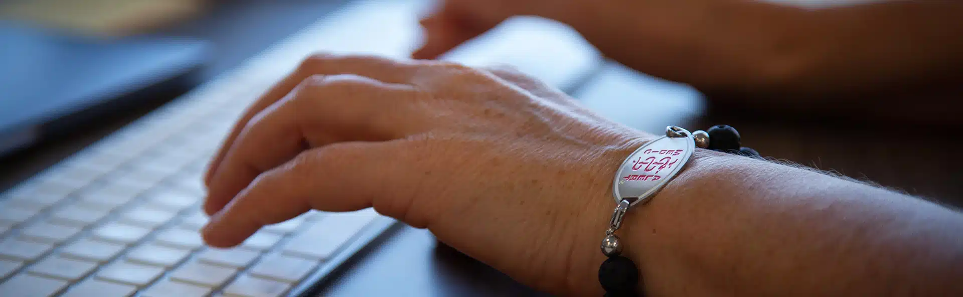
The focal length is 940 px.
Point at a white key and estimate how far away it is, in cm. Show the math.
Location: (328, 235)
Edges: (286, 253), (375, 212)
Apparent span = sqrt((375 - 286)**2 + (253 - 212)**2) = 98 px
Actual span ~ 3.5 cm
Depth = focal length * actual span / apparent span = 940 * 3.5 / 98 = 33.6 cm
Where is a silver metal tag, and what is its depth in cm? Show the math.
Location: (653, 166)
Edges: (615, 198), (690, 133)
Apparent span = sqrt((690 - 615)**2 + (198 - 133)**2) = 99 px
Actual span ~ 3.2 cm
Depth = focal length * actual span / apparent span = 940 * 3.2 / 99 = 30.4 cm
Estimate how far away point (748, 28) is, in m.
0.457
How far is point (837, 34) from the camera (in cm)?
44.6
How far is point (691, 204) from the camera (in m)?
0.282
